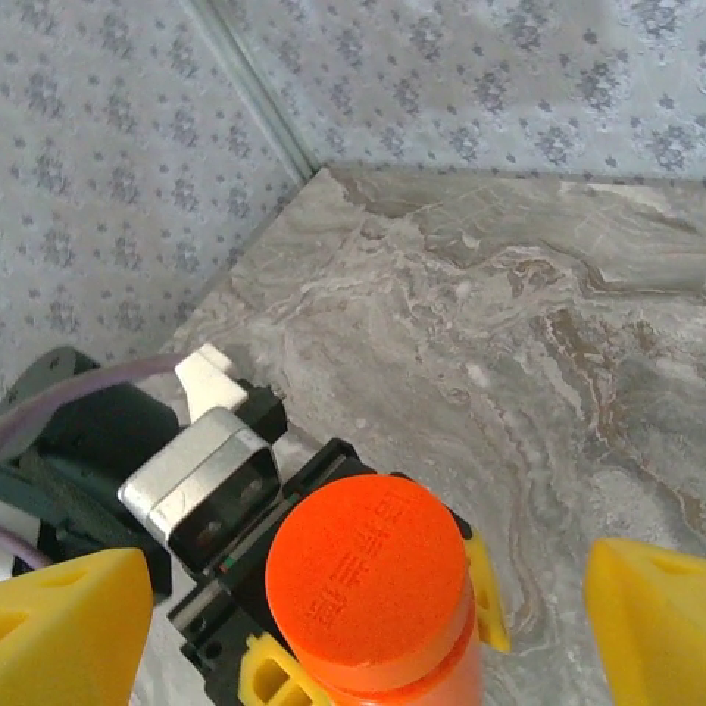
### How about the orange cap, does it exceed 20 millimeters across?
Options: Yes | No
Yes

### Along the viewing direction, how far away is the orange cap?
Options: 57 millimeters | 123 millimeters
123 millimeters

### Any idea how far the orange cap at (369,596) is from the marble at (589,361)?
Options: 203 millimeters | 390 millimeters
390 millimeters

